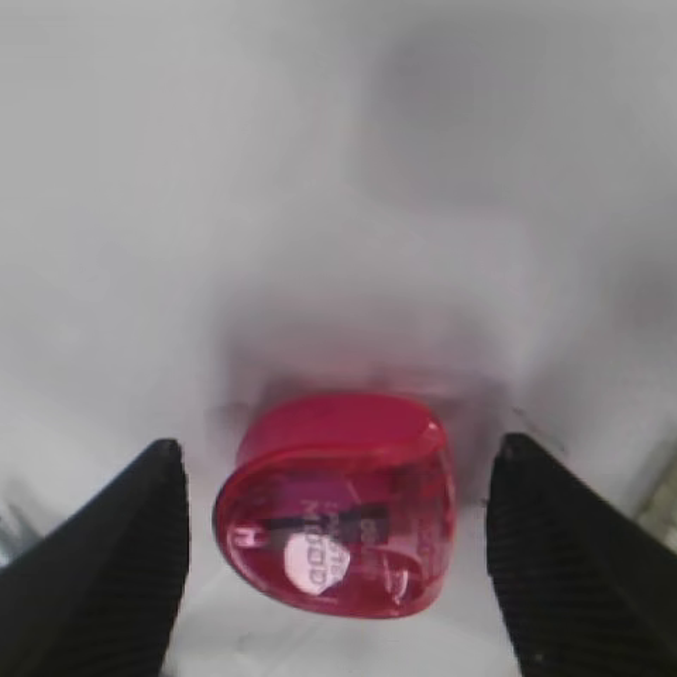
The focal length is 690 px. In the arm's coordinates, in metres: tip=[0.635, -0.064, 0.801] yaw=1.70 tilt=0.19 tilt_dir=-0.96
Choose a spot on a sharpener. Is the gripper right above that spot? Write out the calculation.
Sharpener: pixel (339, 509)
Spot straight below the gripper: (334, 458)
Error right in the picture: about 0.002 m
Error up in the picture: about -0.002 m
Picture right, in the arm's axes = (cos(yaw), sin(yaw)) = (cos(1.70), sin(1.70)) = (-0.129, 0.992)
Picture up, in the arm's axes = (-sin(yaw), cos(yaw)) = (-0.992, -0.129)
Move = error right * picture right + error up * picture up = 0.002 * (-0.129, 0.992) + (-0.002) * (-0.992, -0.129) = (0.002, 0.002) m
Goal = tip + move = (0.635, -0.064) + (0.002, 0.002) = (0.637, -0.062) m
Distance to move = sqrt(0.002^2 + 0.002^2) = 0.003 m
Lined up (within 0.02 m)? 0.003 < 0.02, so yes
